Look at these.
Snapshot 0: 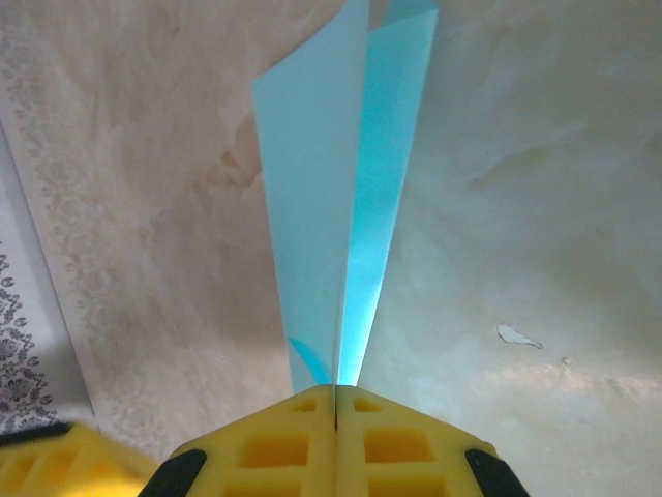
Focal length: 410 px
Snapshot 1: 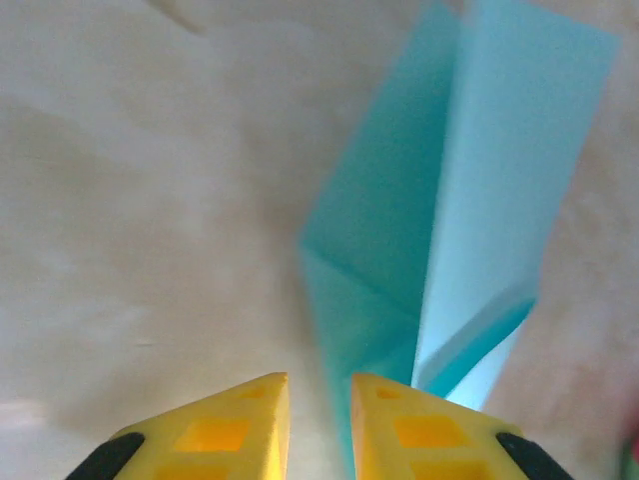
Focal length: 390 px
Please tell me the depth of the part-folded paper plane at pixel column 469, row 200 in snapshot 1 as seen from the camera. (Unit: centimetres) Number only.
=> 14.8
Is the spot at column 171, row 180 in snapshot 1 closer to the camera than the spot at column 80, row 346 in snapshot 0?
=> yes
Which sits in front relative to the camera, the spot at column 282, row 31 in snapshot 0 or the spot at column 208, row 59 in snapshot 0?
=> spot at column 282, row 31 in snapshot 0
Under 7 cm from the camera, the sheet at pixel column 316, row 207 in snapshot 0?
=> no
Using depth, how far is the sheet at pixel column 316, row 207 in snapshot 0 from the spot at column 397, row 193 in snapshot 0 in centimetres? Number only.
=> 3.8
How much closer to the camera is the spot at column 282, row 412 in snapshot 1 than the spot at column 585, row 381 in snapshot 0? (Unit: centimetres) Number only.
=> 2.7
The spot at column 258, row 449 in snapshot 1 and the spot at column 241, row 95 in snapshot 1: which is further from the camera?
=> spot at column 241, row 95 in snapshot 1
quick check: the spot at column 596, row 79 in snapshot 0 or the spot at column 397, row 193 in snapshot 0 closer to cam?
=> spot at column 596, row 79 in snapshot 0
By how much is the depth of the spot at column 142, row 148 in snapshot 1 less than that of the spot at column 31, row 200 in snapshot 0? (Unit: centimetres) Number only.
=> 43.7
